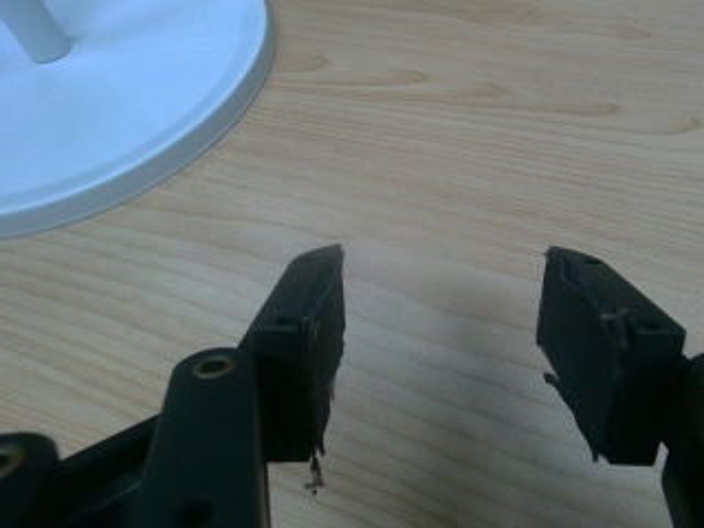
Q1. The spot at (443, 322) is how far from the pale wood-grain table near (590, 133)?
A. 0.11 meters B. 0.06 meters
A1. A.

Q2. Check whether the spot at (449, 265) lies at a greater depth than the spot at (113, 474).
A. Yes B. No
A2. A.

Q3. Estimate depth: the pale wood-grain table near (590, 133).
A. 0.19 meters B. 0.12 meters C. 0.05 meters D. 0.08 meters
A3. A.

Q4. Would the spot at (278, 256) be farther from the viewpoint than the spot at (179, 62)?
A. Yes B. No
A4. B.

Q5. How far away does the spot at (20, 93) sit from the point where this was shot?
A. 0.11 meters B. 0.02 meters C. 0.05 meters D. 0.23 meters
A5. D.

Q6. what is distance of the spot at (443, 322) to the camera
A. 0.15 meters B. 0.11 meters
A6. A.

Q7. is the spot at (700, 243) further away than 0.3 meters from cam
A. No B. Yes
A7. A.

